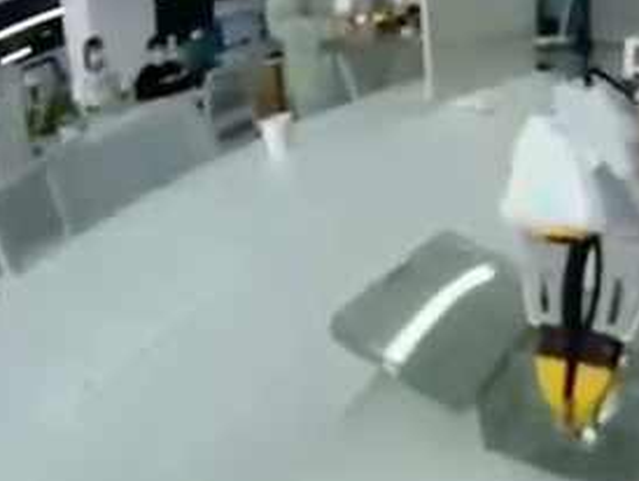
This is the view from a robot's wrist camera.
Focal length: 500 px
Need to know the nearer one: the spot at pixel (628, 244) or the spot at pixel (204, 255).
spot at pixel (628, 244)

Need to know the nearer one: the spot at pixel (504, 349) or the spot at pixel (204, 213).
spot at pixel (504, 349)

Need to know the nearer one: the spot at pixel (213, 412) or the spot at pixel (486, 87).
spot at pixel (213, 412)

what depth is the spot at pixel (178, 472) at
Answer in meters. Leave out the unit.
0.368

